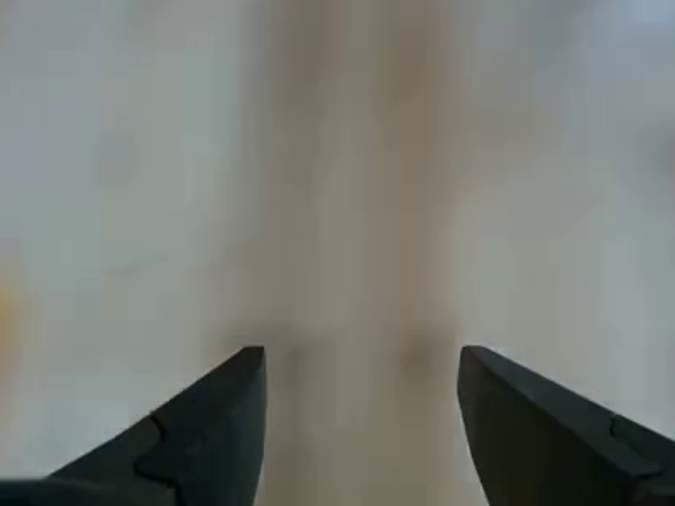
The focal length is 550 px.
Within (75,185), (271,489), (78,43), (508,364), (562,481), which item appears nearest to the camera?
(562,481)

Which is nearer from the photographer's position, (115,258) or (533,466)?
(533,466)

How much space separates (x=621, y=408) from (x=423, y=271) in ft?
0.30

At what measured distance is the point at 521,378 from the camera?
8.9cm

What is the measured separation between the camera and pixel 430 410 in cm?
19.0

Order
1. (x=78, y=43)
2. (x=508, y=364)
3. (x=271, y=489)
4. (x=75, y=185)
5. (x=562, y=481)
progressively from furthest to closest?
1. (x=78, y=43)
2. (x=75, y=185)
3. (x=271, y=489)
4. (x=508, y=364)
5. (x=562, y=481)

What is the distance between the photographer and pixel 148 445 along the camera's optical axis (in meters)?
0.06

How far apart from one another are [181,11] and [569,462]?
0.22 meters

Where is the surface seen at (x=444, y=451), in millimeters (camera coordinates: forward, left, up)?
(185, -36, -68)

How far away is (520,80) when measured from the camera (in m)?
0.26

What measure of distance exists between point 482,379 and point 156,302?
122 millimetres

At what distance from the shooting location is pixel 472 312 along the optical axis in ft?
0.68

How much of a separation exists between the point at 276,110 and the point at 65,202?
86 mm

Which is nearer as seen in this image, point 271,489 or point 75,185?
point 271,489

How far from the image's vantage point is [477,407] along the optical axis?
96mm

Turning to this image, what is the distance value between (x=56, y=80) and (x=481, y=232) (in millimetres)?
172

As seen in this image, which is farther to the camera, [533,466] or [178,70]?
[178,70]

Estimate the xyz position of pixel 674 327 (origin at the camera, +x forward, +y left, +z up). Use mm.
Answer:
(227, -139, -31)

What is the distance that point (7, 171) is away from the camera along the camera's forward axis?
0.606ft

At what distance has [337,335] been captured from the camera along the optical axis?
0.19 metres

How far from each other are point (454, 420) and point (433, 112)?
127mm

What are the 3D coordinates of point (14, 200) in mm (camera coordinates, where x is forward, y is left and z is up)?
(182, 109, 18)

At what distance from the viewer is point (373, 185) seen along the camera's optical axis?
0.22 metres
